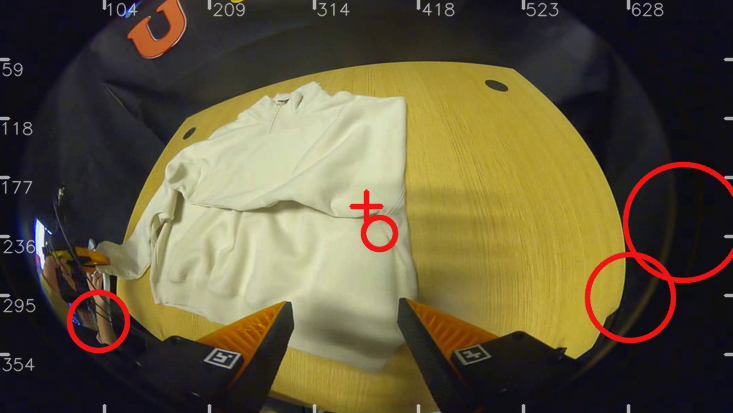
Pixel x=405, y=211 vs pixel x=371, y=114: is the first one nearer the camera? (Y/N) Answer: Y
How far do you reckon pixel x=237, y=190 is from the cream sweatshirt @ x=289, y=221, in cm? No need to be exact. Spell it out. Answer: twelve centimetres
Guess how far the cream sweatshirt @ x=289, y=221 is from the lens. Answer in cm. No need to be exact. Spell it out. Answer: twenty-six centimetres
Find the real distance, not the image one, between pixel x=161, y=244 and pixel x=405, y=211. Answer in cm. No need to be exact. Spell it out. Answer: forty-four centimetres
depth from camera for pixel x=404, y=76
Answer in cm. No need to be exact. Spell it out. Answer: forty-two centimetres
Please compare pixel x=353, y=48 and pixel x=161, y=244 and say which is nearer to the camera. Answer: pixel x=161, y=244
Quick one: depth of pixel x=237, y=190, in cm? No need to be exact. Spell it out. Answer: thirty centimetres
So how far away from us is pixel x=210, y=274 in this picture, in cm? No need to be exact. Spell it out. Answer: twenty-two centimetres
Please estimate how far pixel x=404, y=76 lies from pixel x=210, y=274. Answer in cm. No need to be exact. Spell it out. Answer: fifty-seven centimetres
